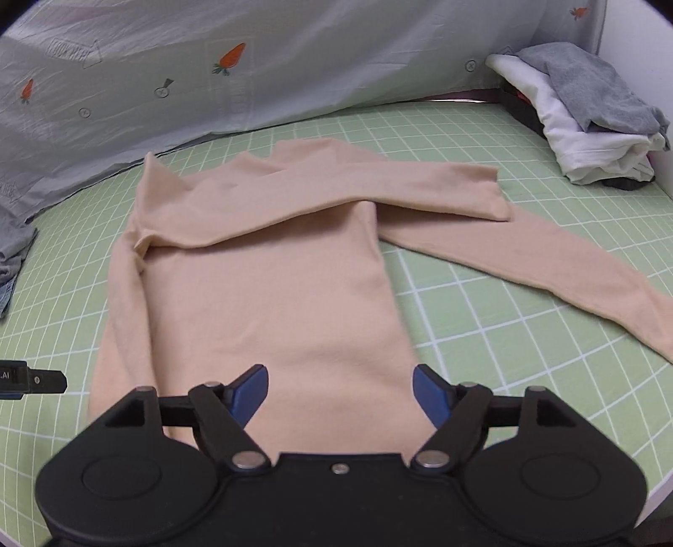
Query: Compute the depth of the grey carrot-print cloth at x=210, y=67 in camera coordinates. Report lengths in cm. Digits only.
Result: 38.7
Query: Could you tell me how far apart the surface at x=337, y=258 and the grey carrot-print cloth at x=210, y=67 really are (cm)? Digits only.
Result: 42.4
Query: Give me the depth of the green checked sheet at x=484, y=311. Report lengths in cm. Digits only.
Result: 22.3
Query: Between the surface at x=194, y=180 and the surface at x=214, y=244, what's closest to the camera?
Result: surface at x=214, y=244
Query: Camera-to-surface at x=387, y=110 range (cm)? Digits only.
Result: 50.4
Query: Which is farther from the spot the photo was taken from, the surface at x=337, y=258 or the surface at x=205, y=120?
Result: surface at x=205, y=120
